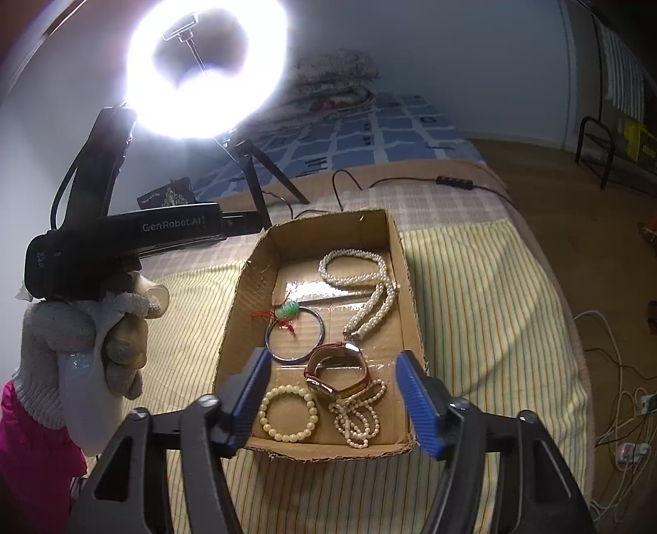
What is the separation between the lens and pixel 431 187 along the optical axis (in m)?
0.408

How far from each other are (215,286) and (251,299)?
0.132m

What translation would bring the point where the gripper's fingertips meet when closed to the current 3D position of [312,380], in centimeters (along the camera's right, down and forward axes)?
(-1.7, 4.9, 8.9)

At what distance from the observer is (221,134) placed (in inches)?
13.07

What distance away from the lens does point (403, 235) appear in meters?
0.344

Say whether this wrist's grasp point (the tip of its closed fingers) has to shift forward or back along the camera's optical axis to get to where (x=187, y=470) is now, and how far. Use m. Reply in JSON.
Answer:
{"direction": "back", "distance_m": 0.086}

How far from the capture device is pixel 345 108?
0.892 meters

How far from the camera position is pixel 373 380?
0.224m

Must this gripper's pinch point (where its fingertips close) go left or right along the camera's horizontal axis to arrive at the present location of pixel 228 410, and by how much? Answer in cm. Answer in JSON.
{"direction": "left", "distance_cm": 3.5}

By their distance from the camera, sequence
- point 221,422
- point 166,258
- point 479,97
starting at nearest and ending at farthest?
point 221,422 < point 166,258 < point 479,97

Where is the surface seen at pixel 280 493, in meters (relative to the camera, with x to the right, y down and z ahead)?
(-0.047, 0.196, 0.175)

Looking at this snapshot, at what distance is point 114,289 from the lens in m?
0.111

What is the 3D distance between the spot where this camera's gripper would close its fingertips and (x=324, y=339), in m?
0.142

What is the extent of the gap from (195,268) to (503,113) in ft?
6.149

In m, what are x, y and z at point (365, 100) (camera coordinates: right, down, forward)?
(0.150, -0.790, 0.856)

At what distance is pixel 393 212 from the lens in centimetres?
38.7

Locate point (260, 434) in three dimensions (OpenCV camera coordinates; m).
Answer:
(-0.070, 0.149, 0.215)

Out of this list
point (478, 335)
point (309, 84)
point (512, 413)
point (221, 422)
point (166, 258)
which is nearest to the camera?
point (221, 422)

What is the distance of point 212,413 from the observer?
68mm

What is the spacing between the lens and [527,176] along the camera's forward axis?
0.927 m

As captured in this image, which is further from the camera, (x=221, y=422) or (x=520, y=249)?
(x=520, y=249)

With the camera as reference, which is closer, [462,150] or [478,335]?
[478,335]

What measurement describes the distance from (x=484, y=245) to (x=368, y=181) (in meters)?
0.267

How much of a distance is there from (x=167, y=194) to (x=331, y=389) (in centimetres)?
48.6

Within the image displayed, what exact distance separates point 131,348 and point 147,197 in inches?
20.00

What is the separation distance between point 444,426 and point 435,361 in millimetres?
171
